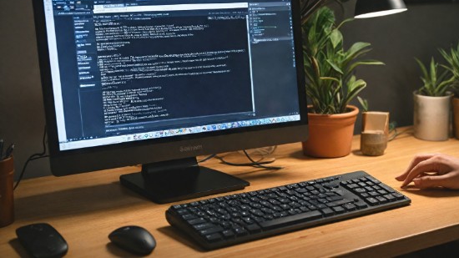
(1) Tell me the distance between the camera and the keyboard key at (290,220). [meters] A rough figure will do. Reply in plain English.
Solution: 1.5 m.
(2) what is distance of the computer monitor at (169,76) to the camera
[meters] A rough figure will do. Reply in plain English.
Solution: 1.7 m.
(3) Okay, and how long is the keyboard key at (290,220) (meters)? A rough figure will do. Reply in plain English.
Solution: 0.1 m.
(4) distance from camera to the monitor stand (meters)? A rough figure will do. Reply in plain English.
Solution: About 1.7 m.
